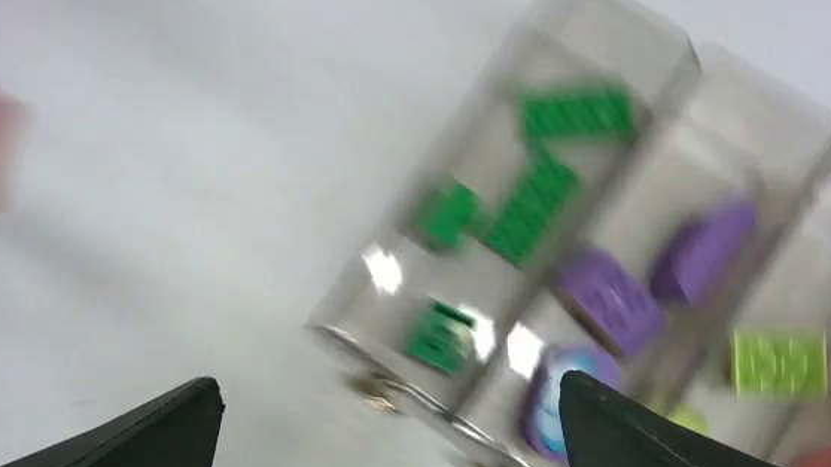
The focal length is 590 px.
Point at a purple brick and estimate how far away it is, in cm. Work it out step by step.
Location: (600, 293)
Edges: (570, 263), (648, 341)
Size in pixels = √((648 - 570)² + (341 - 263)²) = 110 px
Physical size ≈ 5.7 cm
Distance from the camera = focal length · physical size / size in pixels = 590 · 5.7 / 110 = 30.6 cm
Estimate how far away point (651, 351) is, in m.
0.316
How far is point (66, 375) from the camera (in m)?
0.338
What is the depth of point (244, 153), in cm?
34.4
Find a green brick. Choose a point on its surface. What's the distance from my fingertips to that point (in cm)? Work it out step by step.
Where the fingertips would meet: at (388, 388), depth ≈ 14.9 cm
Green brick: at (779, 363), depth ≈ 30.7 cm
Forward = object depth - fingertip depth = 30.7 - 14.9 = 15.8 cm
Right of the fingertips ≈ 20.0 cm
Down from the fingertips ≈ 0.8 cm
Distance = √(forward² + right² + down²) = √(15.8² + 20.0² + 0.8²) = 25.5 cm
